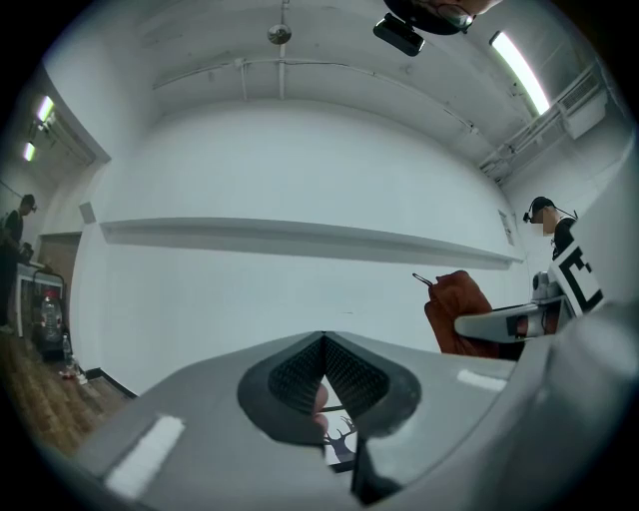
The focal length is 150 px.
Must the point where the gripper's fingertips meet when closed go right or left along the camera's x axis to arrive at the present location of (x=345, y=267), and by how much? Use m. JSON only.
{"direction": "right", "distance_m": 0.144}

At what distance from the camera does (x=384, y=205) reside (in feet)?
2.964

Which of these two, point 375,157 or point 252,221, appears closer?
point 252,221

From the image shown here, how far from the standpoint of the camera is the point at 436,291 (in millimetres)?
178

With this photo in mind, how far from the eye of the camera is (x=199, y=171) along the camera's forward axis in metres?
0.755

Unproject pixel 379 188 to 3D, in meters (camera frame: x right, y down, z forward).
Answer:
(0.401, -0.461, 0.939)

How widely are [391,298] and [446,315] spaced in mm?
823

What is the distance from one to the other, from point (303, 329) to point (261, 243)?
1.829ft

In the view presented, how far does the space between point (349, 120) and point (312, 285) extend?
60.97 inches

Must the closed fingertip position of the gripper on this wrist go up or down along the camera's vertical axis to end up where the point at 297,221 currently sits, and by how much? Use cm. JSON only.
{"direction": "up", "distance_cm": 23.4}

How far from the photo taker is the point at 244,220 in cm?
73.9

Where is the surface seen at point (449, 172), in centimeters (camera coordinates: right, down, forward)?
(144.9, -94.1, 125.6)

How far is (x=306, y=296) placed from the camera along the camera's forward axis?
2.706 ft

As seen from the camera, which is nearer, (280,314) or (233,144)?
(280,314)

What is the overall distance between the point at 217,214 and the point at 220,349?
74.9 cm

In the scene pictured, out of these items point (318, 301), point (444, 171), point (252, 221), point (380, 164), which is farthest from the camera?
point (444, 171)

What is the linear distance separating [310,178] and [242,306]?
851mm

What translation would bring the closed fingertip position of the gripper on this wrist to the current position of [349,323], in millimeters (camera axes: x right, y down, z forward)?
(159, 345, 711)

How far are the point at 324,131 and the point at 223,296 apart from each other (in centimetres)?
141.4

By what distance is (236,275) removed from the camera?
0.789m

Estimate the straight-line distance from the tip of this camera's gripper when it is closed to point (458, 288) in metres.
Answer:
0.184

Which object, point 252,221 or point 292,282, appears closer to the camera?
point 252,221

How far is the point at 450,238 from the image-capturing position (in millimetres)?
957

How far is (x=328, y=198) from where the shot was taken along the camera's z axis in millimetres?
843

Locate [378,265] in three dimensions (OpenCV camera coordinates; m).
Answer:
(0.378, 0.069, 0.946)

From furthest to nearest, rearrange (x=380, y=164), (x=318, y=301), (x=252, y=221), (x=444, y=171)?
(x=444, y=171)
(x=380, y=164)
(x=318, y=301)
(x=252, y=221)

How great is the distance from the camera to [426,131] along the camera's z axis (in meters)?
1.350
